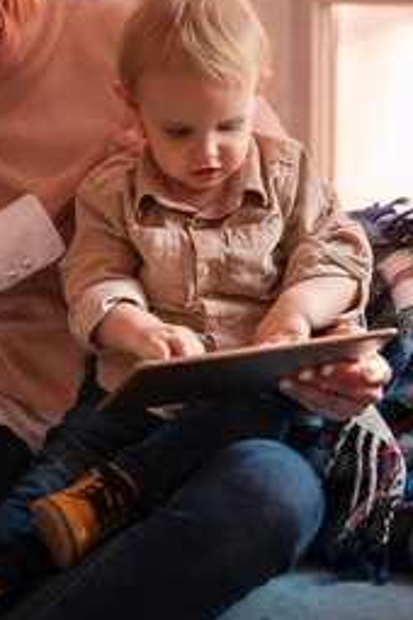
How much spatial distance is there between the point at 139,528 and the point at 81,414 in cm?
28

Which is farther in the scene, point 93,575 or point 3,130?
point 3,130

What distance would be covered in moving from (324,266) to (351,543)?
31cm

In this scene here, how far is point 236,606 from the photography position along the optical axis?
1.87 m

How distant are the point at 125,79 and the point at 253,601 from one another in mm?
611

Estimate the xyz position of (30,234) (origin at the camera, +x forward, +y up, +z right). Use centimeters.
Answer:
(214, 9, -22)

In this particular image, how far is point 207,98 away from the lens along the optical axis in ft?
6.21

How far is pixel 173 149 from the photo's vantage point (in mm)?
1940

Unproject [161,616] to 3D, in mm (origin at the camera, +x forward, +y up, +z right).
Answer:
(1766, -311, -46)

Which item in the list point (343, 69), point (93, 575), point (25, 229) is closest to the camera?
point (93, 575)

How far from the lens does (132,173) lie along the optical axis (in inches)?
80.6

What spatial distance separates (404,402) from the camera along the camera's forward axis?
2.08 m

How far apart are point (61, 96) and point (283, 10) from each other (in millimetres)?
473

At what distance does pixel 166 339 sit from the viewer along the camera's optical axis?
183 cm

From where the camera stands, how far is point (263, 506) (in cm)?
178

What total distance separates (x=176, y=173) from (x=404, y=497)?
46 cm

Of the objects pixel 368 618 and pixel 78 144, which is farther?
pixel 78 144

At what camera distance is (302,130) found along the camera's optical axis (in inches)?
103

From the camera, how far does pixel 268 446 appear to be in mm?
1859

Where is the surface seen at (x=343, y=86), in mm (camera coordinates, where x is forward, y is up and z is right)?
(2596, 339, 209)

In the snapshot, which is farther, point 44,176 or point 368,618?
point 44,176

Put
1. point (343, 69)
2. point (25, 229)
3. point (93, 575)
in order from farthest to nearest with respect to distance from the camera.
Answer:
point (343, 69) > point (25, 229) > point (93, 575)

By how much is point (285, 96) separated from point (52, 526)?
3.29ft
